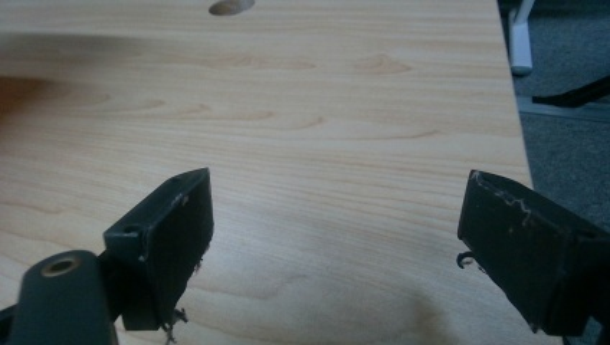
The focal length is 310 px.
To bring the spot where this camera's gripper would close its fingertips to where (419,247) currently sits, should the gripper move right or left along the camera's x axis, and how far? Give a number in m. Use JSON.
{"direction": "right", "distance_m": 0.039}

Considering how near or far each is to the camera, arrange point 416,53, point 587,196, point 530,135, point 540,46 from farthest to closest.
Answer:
point 540,46
point 530,135
point 587,196
point 416,53

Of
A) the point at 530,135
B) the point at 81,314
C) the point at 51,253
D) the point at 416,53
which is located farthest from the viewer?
the point at 530,135

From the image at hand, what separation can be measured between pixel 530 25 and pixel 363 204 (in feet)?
5.692

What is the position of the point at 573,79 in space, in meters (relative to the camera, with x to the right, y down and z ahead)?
(0.980, -0.340, 1.126)

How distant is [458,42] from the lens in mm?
230

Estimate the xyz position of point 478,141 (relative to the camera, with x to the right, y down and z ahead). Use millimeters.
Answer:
(93, -17, 165)

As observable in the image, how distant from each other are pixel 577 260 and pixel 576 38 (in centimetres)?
173.2

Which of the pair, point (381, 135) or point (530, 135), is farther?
point (530, 135)

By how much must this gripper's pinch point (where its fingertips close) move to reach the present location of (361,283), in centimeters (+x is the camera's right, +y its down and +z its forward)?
(1.4, 3.5, 1.0)

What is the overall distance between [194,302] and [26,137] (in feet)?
0.613

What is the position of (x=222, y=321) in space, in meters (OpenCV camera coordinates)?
(-0.031, 0.057, 0.119)

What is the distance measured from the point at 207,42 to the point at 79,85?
109 mm

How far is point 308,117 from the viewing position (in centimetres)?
19.3

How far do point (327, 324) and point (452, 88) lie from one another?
0.527ft

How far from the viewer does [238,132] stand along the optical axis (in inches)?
7.48

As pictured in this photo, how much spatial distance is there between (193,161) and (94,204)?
0.182ft

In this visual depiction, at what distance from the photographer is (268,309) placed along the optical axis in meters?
0.120

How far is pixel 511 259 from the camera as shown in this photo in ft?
0.251

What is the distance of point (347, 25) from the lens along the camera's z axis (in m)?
0.266

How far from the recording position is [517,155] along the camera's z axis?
6.11 inches

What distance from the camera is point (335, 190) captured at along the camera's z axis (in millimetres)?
154

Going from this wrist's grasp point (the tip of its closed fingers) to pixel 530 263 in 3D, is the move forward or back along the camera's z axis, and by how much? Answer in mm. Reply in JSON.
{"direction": "back", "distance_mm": 42}

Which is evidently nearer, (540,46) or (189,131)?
(189,131)

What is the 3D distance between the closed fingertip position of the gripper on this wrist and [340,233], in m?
0.033

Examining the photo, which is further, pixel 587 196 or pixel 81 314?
pixel 587 196

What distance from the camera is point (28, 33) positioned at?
1.093ft
